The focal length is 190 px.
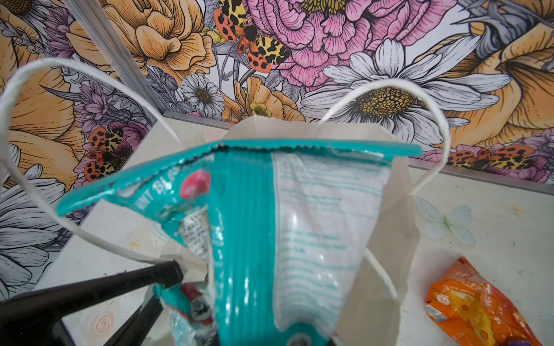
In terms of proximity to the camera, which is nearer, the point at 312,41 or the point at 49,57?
the point at 312,41

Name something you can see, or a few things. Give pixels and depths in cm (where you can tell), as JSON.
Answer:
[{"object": "teal packet", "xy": [270, 224]}, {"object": "orange packet", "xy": [473, 306], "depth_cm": 28.0}]

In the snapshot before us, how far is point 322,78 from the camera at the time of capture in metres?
0.393

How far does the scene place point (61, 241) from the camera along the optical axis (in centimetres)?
46.5

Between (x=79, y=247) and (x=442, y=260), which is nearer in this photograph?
(x=442, y=260)

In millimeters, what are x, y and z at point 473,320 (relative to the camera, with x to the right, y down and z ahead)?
(288, 181, 275)

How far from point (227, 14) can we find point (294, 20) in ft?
0.413

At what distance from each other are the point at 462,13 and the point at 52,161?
0.768 m

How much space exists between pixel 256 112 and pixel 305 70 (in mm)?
179

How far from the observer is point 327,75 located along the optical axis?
0.384 m

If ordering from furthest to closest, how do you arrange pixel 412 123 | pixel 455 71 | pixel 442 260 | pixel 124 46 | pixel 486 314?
pixel 124 46
pixel 412 123
pixel 442 260
pixel 455 71
pixel 486 314

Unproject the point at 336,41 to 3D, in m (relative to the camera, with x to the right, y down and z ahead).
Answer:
(0.113, -0.229, 0.334)

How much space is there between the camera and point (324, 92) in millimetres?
417

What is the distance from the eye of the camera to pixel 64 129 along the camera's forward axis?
0.428 metres

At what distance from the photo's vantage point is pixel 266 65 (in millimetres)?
409

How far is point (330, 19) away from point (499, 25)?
22.3cm

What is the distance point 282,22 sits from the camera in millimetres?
336

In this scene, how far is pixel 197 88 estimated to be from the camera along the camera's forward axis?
1.717 feet
